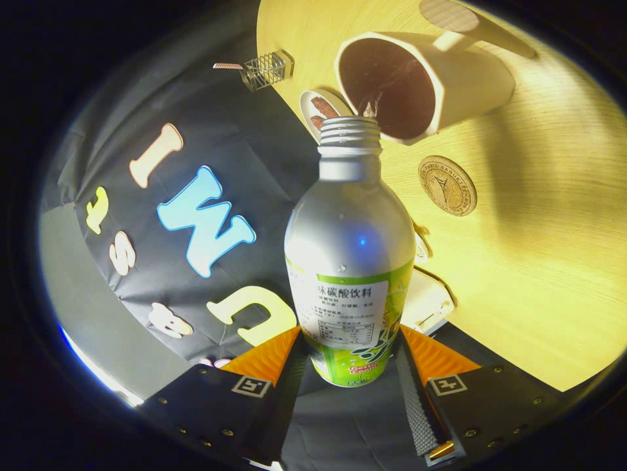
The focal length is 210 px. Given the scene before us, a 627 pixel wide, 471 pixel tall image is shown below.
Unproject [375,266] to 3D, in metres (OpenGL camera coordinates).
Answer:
(0.022, -0.013, -0.076)

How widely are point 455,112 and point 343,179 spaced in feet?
0.229

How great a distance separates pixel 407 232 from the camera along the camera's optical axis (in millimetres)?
83

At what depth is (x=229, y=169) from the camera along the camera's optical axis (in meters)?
0.646

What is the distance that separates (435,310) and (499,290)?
0.166 metres

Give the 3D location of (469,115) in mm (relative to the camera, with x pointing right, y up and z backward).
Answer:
(80, 79, -75)

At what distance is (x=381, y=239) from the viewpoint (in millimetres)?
76

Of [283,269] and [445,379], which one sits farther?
[283,269]

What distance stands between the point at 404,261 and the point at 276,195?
627mm

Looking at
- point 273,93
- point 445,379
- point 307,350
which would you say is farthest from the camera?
point 273,93

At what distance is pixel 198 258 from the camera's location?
2.322ft

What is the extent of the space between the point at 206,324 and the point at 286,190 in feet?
2.342

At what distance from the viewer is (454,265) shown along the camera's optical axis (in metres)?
0.330

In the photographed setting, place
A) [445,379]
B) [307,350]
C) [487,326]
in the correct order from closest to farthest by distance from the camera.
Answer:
[445,379] < [307,350] < [487,326]

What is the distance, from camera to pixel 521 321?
206 mm

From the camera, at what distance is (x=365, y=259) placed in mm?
75

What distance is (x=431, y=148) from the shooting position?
0.203 metres

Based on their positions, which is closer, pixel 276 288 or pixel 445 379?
pixel 445 379

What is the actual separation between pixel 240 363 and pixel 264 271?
2.116ft

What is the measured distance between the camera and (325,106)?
1.054ft

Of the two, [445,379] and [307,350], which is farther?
[307,350]

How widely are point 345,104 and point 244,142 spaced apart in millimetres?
468

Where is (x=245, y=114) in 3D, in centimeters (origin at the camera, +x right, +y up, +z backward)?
(-25.9, 47.4, -60.5)
